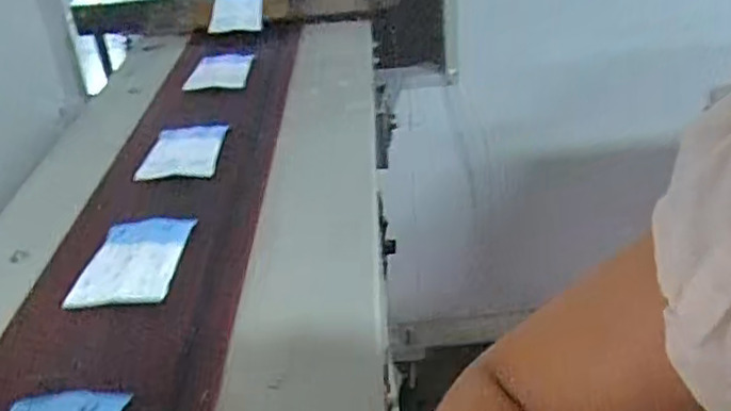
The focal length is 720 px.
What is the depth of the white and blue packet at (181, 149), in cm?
88.9
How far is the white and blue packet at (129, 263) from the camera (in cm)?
68.1
